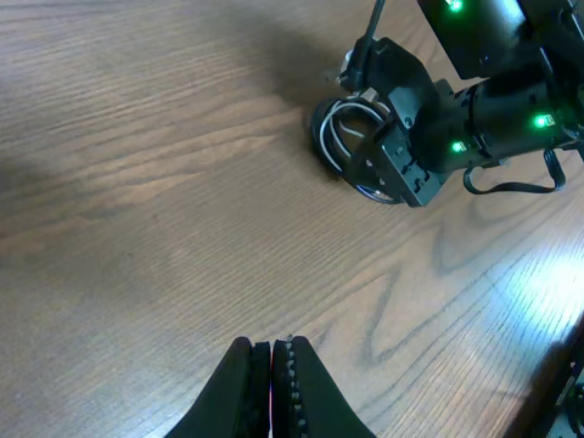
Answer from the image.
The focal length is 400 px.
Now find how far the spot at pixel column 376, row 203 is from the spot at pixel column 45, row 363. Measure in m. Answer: Around 0.333 metres.
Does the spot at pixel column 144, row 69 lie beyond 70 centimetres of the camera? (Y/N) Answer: N.
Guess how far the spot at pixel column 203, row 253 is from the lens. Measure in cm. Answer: Around 33.2 centimetres.
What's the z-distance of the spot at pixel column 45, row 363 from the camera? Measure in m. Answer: Around 0.258 metres.
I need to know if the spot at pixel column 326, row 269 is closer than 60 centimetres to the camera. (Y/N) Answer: Y.
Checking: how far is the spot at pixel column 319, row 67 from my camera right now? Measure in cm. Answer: Around 47.4 centimetres.
